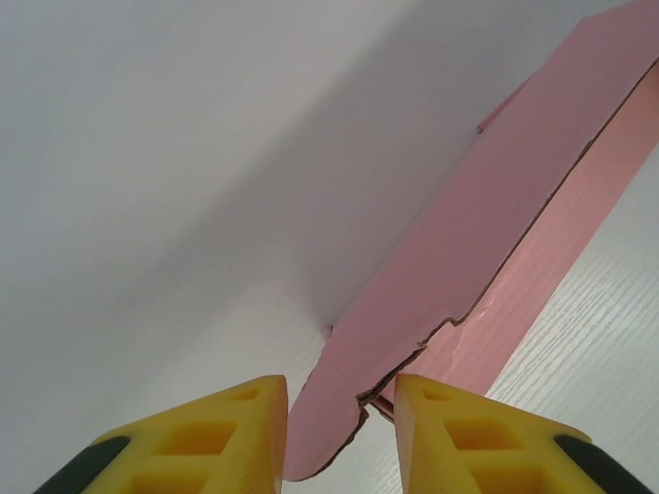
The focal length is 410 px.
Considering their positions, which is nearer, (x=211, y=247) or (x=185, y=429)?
(x=185, y=429)

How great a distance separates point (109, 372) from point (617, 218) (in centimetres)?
30.0

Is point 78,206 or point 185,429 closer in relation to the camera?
point 185,429

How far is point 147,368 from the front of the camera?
21.8 centimetres

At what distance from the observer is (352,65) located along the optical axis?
238 millimetres

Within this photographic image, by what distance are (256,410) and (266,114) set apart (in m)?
0.194

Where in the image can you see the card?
(324, 422)

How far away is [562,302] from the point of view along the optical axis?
22.8 centimetres

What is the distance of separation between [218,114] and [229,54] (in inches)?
1.48

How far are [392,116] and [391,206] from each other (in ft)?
0.175

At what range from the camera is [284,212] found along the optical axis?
0.750 feet

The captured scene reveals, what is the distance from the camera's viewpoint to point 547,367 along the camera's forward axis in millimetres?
224

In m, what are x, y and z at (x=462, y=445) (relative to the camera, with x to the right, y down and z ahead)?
(0.024, 0.035, 0.071)

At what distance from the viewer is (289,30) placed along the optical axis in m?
0.239

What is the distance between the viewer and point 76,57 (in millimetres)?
233

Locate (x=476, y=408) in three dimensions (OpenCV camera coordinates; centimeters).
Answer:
(2.7, 2.9, 7.3)

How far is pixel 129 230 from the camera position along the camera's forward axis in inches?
8.85

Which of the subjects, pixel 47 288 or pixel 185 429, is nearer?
pixel 185 429
